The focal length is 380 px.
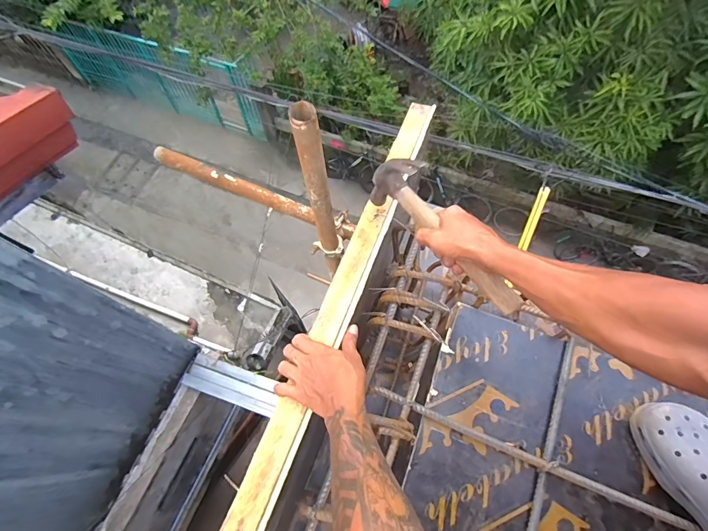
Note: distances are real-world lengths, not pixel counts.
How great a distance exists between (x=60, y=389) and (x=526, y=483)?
6.200 feet

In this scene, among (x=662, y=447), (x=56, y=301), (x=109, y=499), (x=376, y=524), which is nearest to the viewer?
(x=376, y=524)

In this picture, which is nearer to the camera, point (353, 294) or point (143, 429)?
point (353, 294)

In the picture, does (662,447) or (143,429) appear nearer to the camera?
(662,447)

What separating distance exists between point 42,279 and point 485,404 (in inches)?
60.60

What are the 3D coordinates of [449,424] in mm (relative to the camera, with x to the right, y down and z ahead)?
(144, 240, 564)

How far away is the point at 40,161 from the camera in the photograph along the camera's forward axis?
3.935ft

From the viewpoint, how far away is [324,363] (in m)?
0.486

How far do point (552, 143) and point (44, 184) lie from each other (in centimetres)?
264.7

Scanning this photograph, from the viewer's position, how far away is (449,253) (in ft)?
1.602

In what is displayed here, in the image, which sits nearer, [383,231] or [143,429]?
[383,231]

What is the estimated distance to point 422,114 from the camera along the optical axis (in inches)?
27.99

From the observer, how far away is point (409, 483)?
54.6 cm

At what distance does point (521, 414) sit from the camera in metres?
0.582

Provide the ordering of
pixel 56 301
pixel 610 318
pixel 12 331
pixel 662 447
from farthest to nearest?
pixel 56 301, pixel 12 331, pixel 662 447, pixel 610 318

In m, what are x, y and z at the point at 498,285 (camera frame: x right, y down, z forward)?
(0.193, 0.026, 0.502)

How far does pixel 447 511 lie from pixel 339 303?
1.093 feet

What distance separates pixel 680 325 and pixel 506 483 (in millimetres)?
373

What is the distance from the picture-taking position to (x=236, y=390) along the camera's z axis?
248.9 cm

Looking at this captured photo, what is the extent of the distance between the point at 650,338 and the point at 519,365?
12.65 inches

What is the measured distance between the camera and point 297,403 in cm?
51.0

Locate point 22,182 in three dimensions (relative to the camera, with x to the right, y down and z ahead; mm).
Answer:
(-1037, -261, 1174)

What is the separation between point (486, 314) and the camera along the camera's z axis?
65.0cm
